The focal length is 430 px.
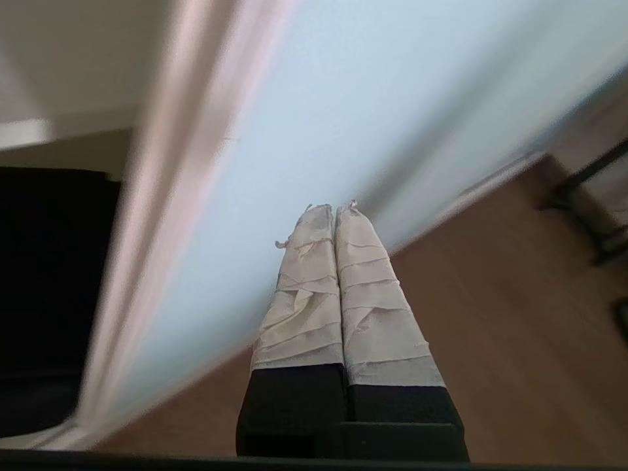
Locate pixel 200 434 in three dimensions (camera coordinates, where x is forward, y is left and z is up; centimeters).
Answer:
(67.6, 18.5, -32.4)

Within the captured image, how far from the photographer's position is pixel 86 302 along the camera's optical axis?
558 mm

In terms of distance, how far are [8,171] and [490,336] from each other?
3.988 feet

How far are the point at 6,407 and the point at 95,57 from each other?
40.1 centimetres

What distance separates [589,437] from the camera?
116.8 cm

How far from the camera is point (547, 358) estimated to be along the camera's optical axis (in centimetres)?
127.5

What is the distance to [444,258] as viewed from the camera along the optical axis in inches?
53.77

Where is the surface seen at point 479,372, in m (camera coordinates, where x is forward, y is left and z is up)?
(1.129, -0.429, -0.358)

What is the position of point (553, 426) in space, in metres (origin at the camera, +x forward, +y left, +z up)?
(1.133, -0.621, -0.500)

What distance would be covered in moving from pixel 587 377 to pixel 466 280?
443mm

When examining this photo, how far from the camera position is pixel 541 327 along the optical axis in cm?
134.5

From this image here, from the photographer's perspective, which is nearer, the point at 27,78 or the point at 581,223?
the point at 27,78

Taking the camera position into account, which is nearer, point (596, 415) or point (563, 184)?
point (596, 415)

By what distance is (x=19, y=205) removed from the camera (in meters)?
0.61

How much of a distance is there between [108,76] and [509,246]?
1.49 meters

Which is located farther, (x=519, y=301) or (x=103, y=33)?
(x=519, y=301)

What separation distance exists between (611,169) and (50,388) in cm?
203.2

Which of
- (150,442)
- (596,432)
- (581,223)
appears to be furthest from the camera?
(581,223)

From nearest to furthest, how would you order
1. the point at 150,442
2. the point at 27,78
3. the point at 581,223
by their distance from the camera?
the point at 27,78
the point at 150,442
the point at 581,223

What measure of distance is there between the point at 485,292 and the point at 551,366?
0.27m

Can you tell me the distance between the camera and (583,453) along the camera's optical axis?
1132 mm

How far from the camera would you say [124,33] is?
34.8cm

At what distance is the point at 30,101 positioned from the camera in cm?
26.1
